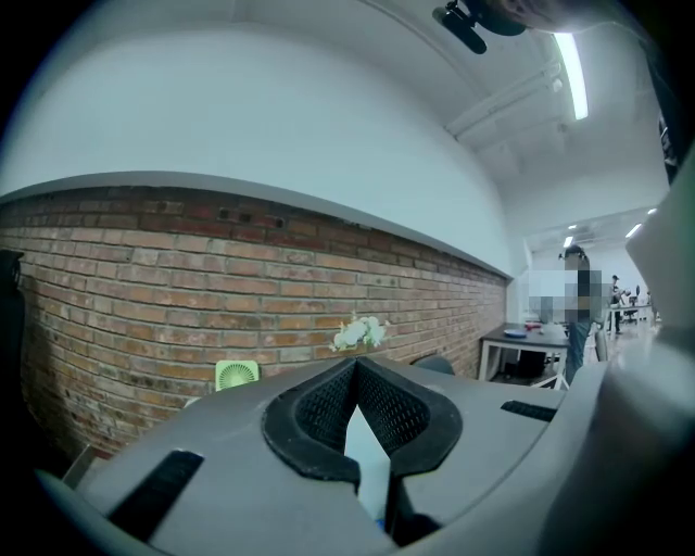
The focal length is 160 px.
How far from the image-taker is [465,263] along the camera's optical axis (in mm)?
1214

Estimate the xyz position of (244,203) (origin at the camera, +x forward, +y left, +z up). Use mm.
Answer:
(488, 377, 255)

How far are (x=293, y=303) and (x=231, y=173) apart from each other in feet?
1.472

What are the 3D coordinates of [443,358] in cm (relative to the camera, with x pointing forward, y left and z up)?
(86.6, -55.0, -50.1)

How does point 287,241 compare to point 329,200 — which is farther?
point 287,241

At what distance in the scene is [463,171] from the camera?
1149 millimetres

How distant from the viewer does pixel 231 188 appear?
0.403 metres

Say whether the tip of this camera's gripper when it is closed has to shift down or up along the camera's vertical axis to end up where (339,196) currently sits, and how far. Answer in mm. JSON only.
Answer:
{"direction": "up", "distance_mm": 321}

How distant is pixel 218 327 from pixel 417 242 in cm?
99.7

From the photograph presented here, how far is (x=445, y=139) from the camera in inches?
43.01

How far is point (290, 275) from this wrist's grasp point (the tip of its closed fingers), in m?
0.500

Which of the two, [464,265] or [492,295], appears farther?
[492,295]

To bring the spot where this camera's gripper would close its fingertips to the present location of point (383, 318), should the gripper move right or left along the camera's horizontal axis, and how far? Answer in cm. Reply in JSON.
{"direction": "right", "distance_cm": 13.4}

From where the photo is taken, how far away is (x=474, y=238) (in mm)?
1043

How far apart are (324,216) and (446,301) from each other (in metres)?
0.929

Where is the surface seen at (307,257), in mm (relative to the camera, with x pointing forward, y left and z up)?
(590, 165, 68)

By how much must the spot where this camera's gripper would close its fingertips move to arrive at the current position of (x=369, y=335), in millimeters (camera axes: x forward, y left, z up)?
(420, -48, -142)

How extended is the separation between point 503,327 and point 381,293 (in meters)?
1.949

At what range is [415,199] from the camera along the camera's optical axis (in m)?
0.714

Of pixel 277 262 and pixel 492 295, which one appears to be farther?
pixel 492 295

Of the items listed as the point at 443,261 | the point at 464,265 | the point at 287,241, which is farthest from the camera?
the point at 464,265

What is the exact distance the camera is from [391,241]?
80.4 cm

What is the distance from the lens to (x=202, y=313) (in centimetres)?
39.8

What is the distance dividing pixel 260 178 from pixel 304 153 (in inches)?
7.09

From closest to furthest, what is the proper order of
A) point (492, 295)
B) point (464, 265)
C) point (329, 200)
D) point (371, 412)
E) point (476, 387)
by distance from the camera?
point (476, 387) < point (371, 412) < point (329, 200) < point (464, 265) < point (492, 295)

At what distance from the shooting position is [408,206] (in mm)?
682

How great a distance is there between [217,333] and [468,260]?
1509 mm
